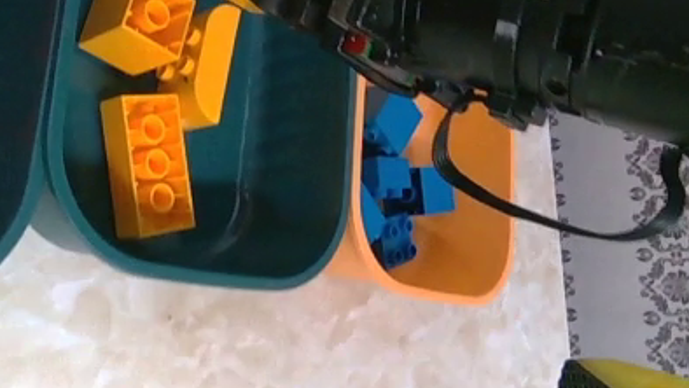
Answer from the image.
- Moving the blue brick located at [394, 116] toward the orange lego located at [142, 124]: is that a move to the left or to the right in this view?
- left
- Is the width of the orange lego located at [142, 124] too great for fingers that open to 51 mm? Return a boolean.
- false
